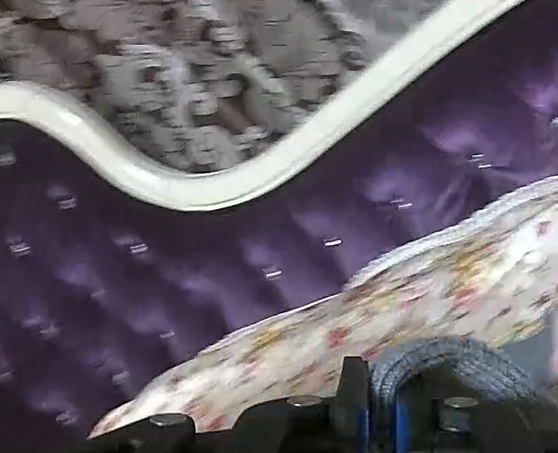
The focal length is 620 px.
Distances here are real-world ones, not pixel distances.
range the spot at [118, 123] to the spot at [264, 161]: 22.4 centimetres
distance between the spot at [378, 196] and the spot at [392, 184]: 2.0 centimetres
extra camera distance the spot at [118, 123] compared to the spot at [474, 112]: 26.1 centimetres
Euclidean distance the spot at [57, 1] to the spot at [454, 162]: 49.5 centimetres
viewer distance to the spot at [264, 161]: 69.1 centimetres
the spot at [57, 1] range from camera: 67.8 centimetres
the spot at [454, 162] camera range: 54.9 centimetres
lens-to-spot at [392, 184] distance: 59.3 centimetres
